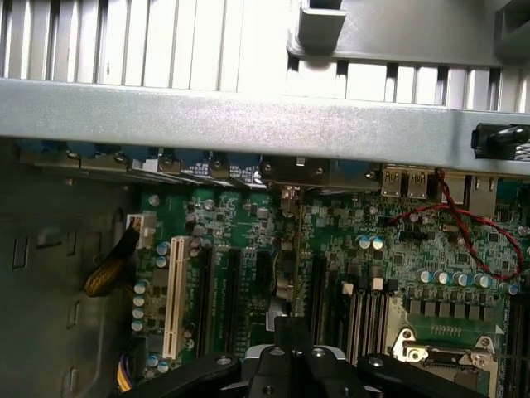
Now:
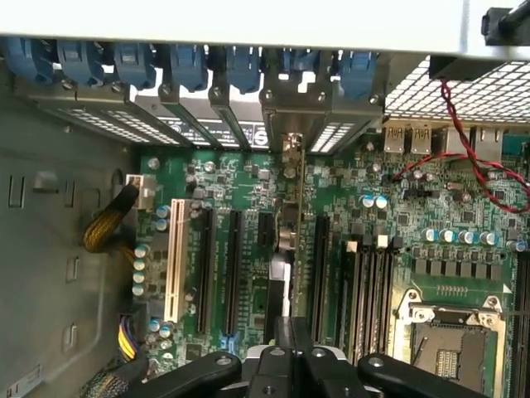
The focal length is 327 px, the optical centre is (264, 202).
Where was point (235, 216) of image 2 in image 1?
[234, 256]
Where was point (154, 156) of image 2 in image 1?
[154, 193]
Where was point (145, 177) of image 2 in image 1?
[145, 215]
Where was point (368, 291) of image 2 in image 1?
[363, 330]
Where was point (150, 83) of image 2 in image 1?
[152, 157]
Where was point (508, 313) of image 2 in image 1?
[500, 354]
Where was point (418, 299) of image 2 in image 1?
[412, 338]
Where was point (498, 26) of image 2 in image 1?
[486, 141]
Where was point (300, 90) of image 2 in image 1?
[298, 164]
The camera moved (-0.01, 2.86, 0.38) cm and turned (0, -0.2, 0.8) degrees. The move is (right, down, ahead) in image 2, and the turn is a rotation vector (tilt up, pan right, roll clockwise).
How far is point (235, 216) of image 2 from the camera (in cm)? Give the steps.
In image 1: (234, 256)
Lens distortion: small
With the camera's turn undone = (234, 256) rotated by (0, 0.2, -0.8) degrees = (236, 256)
Parallax in y = 256 − 216 = 40 px
Pixels from centre = 256 − 202 = 54 px
Depth = (focal length × move down − pixels from centre × move ahead) / parallax = (327 × 2.86 − 54 × 0.38) / 40 = (935.22 − 20.52) / 40 = 914.7 / 40 = 22.9 cm
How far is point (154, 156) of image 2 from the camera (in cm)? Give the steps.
In image 1: (154, 193)
Lens distortion: small
With the camera's turn undone = (154, 193) rotated by (0, 0.2, -0.8) degrees = (155, 195)
Parallax in y = 195 − 156 = 39 px
Pixels from centre = 195 − 202 = -7 px
Depth = (focal length × move down − pixels from centre × move ahead) / parallax = (327 × 2.86 − (-7) × 0.38) / 39 = (935.22 − (-2.66)) / 39 = 937.88 / 39 = 24.0 cm
